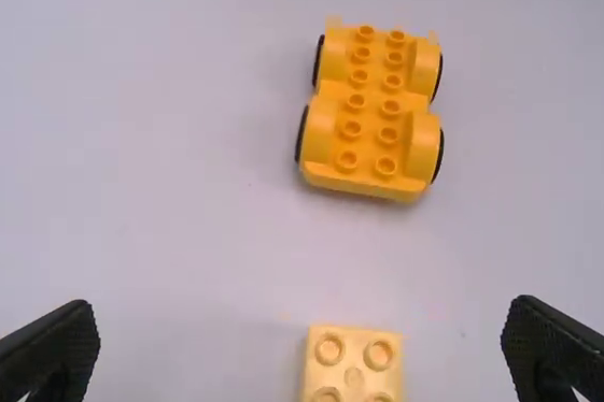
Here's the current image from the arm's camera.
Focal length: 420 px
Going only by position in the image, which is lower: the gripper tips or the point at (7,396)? the point at (7,396)
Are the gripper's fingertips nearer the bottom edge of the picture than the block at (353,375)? no
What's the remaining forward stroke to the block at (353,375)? 0.023 m
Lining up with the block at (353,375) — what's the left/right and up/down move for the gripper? right 0.017 m / down 0.048 m
